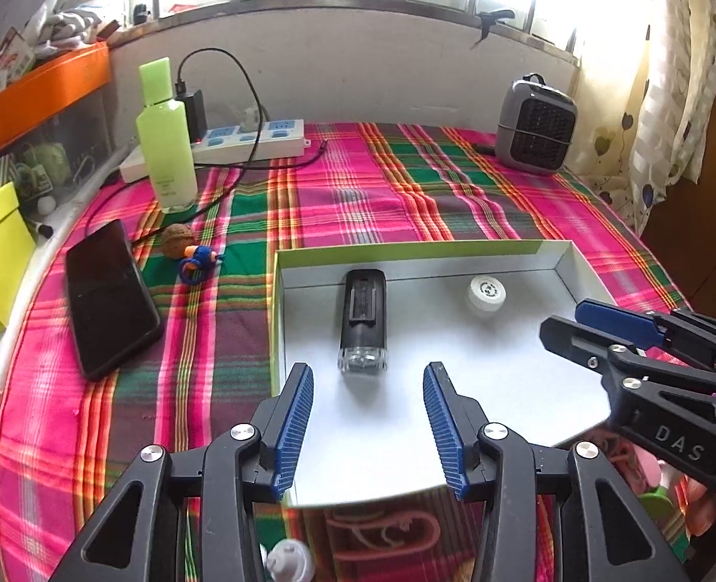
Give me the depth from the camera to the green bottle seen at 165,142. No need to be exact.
Approx. 22 centimeters.

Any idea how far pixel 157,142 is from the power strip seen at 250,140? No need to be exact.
Approx. 13 centimeters.

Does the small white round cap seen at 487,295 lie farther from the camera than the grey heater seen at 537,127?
Nope.

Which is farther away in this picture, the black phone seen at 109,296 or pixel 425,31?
Pixel 425,31.

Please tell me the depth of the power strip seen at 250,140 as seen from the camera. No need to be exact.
Approx. 33 centimeters.

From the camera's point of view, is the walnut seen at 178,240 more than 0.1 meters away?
Yep.

